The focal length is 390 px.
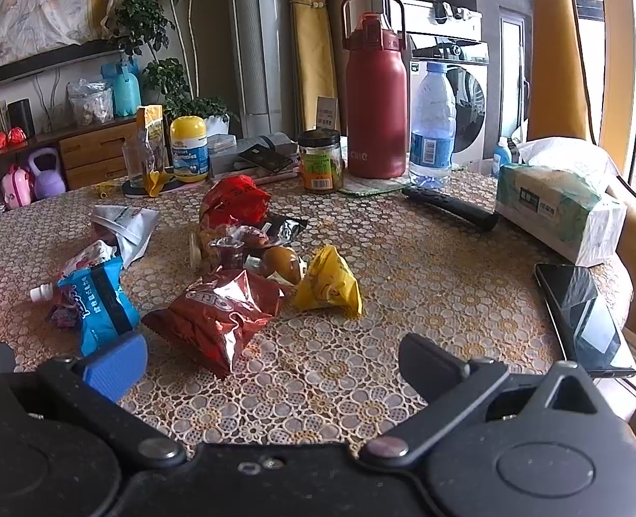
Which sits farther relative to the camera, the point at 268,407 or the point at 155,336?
the point at 155,336

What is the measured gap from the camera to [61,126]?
1569mm

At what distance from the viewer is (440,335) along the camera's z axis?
0.952 feet

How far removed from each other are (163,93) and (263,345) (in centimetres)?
170.7

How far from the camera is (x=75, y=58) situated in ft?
4.661

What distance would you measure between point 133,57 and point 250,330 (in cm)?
182.9

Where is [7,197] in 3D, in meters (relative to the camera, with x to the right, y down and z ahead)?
(-1.395, -0.269, 1.340)

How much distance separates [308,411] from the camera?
0.233m

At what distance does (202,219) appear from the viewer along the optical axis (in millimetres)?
409

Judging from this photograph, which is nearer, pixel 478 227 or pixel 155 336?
pixel 155 336

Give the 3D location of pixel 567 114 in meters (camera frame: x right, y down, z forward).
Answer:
(0.532, -0.292, 0.657)

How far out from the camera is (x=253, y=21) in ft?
4.809

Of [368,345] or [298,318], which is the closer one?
[368,345]

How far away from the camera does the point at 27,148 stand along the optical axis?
1317 millimetres

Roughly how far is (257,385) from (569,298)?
282 mm

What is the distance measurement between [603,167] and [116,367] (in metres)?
0.454

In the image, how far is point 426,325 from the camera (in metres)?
0.301

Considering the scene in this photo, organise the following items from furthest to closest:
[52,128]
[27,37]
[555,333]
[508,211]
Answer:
[52,128] > [27,37] > [508,211] > [555,333]

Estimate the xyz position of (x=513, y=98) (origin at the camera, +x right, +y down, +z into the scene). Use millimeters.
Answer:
(1259, -979, 2096)

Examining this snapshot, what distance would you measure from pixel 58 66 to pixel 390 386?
6.752 ft

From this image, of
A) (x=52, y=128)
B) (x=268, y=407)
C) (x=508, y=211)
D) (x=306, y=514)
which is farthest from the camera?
(x=52, y=128)

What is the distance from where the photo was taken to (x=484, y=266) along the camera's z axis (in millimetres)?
374

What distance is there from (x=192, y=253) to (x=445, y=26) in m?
1.822
